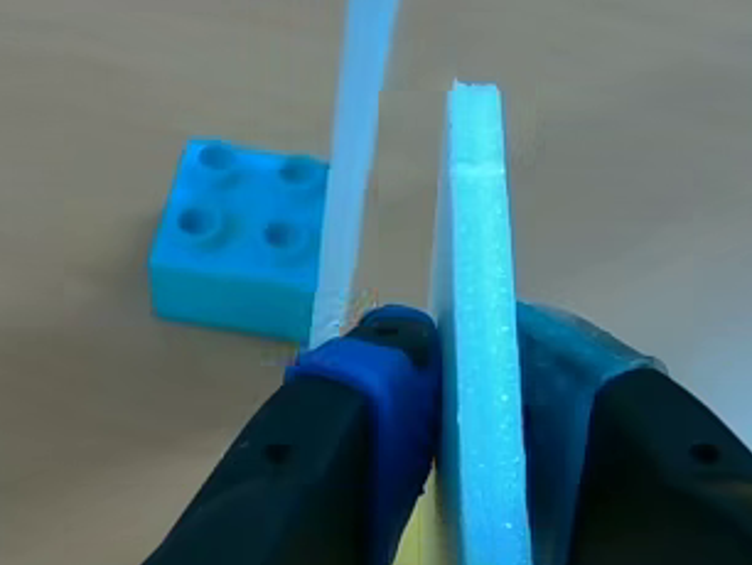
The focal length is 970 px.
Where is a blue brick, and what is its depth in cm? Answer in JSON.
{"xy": [234, 256], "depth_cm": 17.8}
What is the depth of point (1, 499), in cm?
16.3
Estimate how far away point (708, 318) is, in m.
0.207
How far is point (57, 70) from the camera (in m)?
0.217
